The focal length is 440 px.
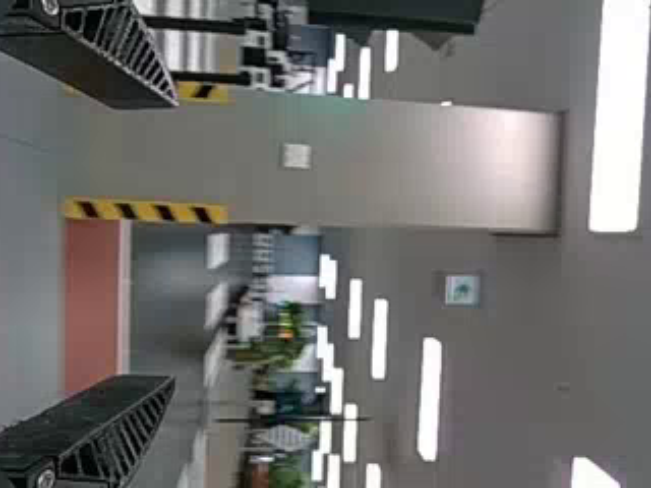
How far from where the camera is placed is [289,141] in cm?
233.1

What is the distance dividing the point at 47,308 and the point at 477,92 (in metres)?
3.406

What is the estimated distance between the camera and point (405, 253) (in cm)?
571.8

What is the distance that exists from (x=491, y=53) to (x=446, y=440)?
3.394 meters

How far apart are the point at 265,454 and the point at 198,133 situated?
983.4 centimetres

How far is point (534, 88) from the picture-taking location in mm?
2793

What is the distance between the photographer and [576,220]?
2329mm

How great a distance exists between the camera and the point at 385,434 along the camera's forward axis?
20.288ft

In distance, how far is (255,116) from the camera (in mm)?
2313

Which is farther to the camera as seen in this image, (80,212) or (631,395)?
(80,212)

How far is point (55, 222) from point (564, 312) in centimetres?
270.7

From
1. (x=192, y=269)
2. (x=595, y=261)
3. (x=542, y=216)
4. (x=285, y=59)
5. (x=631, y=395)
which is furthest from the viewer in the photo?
(x=285, y=59)

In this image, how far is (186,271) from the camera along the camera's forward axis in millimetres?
5272

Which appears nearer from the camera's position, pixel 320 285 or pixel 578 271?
pixel 578 271

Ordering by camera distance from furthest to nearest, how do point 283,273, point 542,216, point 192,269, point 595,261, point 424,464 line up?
point 283,273 → point 192,269 → point 424,464 → point 542,216 → point 595,261

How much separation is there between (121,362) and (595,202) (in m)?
3.201

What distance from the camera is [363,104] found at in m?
2.360

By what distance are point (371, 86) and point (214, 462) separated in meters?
6.787

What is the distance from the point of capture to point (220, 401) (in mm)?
7681

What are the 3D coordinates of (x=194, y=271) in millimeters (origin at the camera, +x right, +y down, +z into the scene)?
(-1679, 352, 5719)

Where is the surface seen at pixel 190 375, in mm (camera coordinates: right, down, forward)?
(-1706, 1662, 5629)

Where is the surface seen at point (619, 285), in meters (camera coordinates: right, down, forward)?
(1.382, 0.196, 2.005)

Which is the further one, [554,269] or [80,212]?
[554,269]
